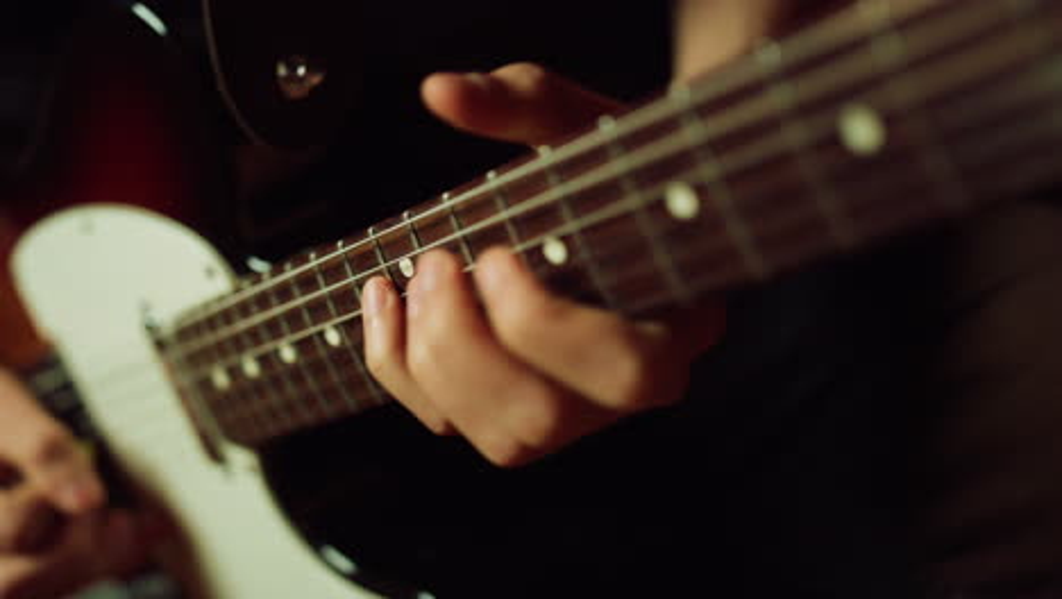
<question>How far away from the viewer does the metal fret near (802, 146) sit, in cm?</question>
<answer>27.7 cm</answer>
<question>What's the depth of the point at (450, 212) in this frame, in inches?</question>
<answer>13.9 in</answer>
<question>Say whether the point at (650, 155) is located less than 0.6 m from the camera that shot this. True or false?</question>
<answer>True</answer>
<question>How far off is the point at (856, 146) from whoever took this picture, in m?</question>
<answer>0.269 m</answer>
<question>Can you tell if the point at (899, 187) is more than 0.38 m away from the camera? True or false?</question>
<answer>False</answer>
